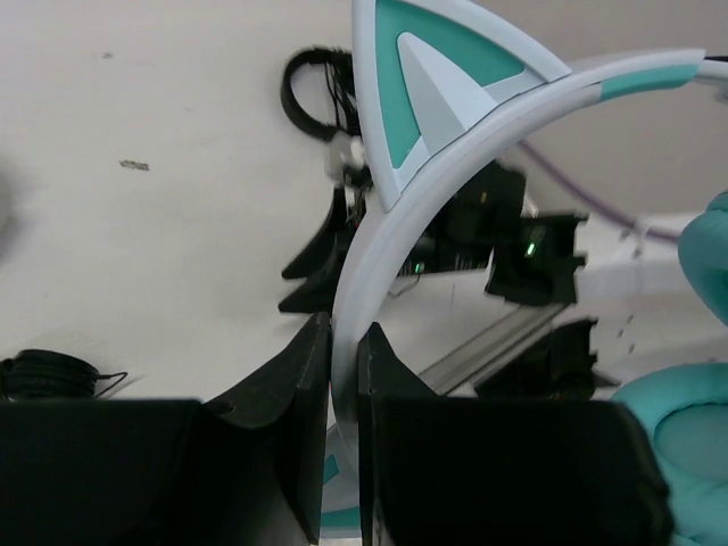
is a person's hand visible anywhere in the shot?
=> No, there's no human hand in view.
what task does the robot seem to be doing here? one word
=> Grasping
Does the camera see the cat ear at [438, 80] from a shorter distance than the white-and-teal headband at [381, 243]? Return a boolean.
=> True
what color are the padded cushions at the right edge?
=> The padded cushions are teal.
